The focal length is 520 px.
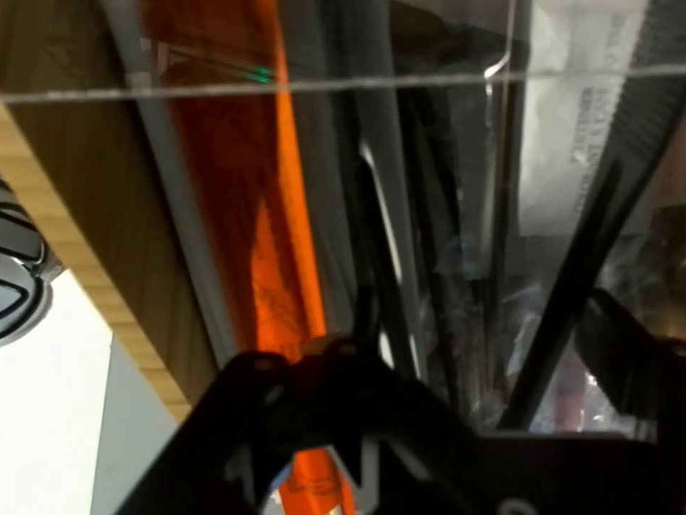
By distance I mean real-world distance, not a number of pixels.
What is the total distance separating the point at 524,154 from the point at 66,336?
600mm

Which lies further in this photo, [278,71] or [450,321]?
[450,321]

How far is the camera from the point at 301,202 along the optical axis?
0.13 metres

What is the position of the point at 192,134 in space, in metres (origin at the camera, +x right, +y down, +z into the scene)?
(-0.035, -0.029, 0.126)

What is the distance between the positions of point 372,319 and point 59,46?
90mm

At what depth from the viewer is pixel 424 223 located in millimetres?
154

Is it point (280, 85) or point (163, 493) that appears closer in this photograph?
point (163, 493)

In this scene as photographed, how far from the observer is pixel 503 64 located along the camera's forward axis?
122mm

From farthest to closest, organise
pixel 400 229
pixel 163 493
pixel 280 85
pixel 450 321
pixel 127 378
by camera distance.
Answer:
pixel 127 378, pixel 450 321, pixel 400 229, pixel 280 85, pixel 163 493

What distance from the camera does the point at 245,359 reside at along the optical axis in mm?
117

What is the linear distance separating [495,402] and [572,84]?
0.355ft

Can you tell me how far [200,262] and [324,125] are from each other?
0.05m

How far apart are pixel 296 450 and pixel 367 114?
8.0 cm

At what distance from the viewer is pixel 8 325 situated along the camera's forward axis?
0.953ft

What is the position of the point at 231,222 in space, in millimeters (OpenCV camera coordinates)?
(-28, -9, 138)

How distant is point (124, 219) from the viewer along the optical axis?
123 mm

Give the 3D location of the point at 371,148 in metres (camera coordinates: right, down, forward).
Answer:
(0.007, -0.027, 0.131)

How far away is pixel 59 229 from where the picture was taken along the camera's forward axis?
10.6cm

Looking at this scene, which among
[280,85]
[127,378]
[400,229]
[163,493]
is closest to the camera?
[163,493]

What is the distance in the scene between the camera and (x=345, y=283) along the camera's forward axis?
0.485 ft

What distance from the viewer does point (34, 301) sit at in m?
0.29

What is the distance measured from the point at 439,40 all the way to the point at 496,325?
89 millimetres
